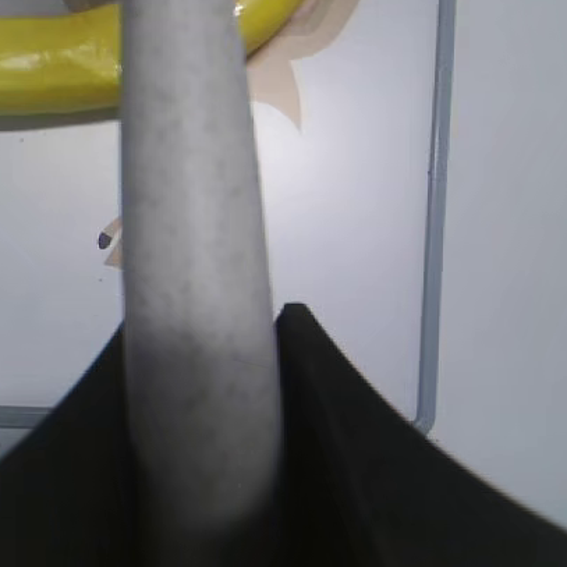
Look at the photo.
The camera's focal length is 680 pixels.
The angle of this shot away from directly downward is 11 deg.
